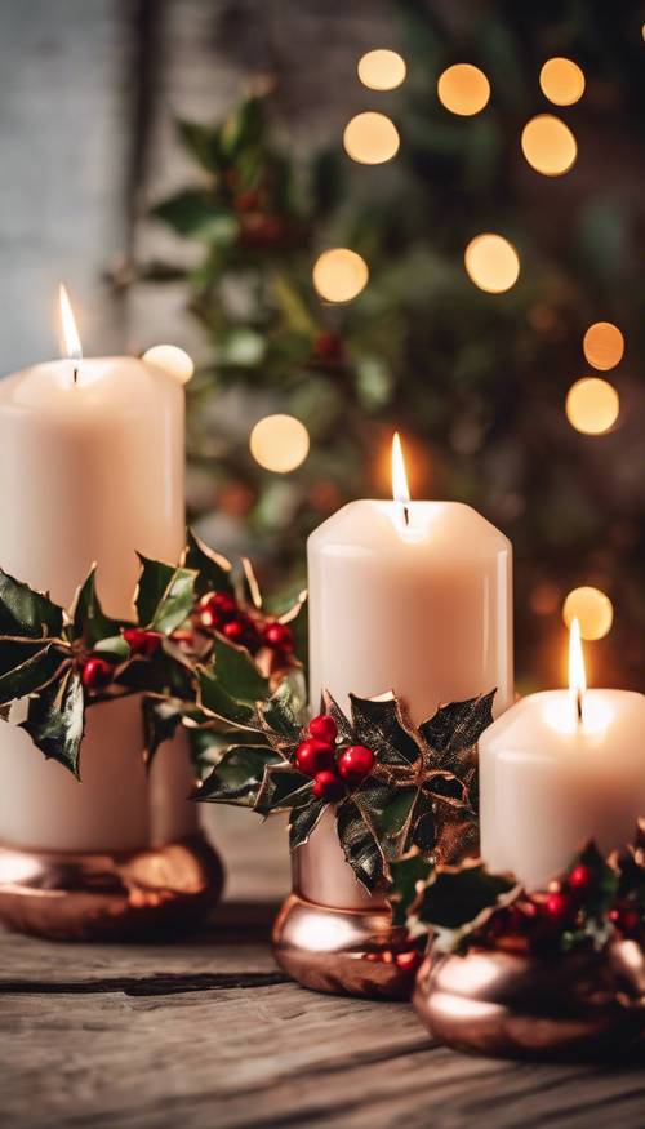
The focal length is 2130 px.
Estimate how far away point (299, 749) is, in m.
0.747
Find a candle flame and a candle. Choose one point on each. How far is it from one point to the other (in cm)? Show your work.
Candle flame: at (577, 670), depth ≈ 71.7 cm
Candle: at (409, 601), depth ≈ 74.6 cm
Offset in the image plane ≈ 6.0 cm
Depth offset = 74.6 − 71.7 = 2.9 cm
Total distance = √(offset in the image plane² + depth offset²) = √(6.0² + 2.9²) = 6.7 cm
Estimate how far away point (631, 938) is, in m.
0.695
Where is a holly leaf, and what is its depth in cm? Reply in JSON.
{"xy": [58, 720], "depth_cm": 77.6}
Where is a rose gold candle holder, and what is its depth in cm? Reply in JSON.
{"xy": [339, 928], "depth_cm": 76.0}
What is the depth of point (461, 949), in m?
0.690
